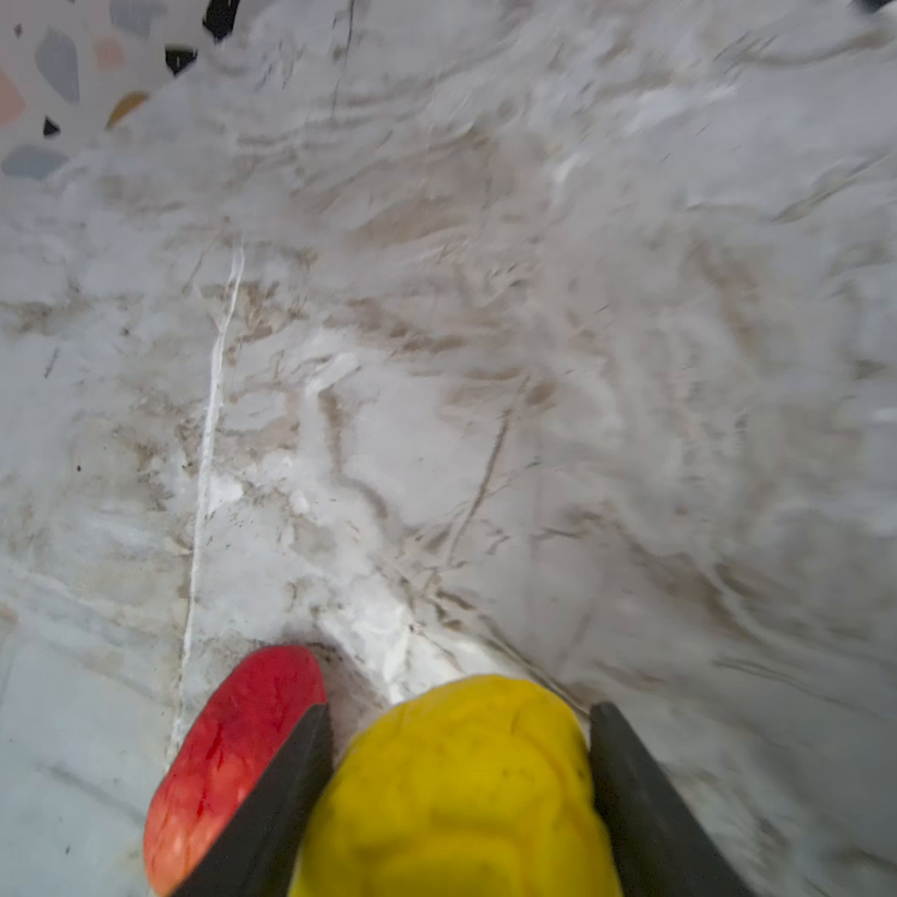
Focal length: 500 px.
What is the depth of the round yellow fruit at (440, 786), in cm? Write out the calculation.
Physical size ≈ 3.9 cm
Edges: (327, 786), (591, 786)
Size in pixels = 591 - 327 = 264 px
Depth = focal length · physical size / size in pixels = 500 · 3.9 / 264 = 7.4 cm
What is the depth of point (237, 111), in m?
0.325
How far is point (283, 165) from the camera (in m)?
0.304
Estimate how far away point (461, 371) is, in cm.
24.3
